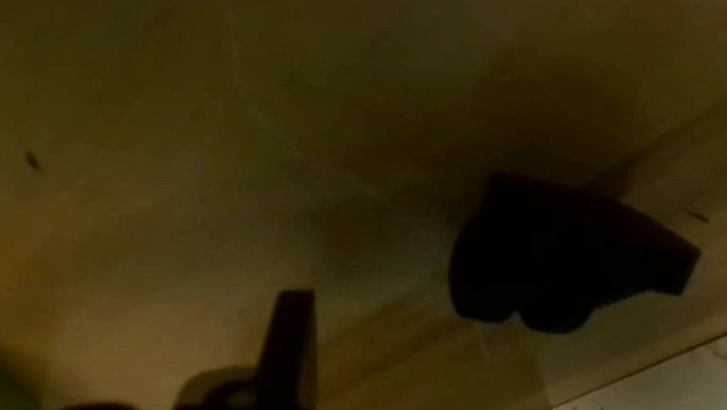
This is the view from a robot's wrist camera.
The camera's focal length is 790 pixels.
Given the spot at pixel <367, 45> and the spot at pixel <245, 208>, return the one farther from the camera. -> The spot at pixel <245, 208>
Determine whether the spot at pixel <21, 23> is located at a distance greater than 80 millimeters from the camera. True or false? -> True
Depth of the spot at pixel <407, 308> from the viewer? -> Approx. 215 millimeters
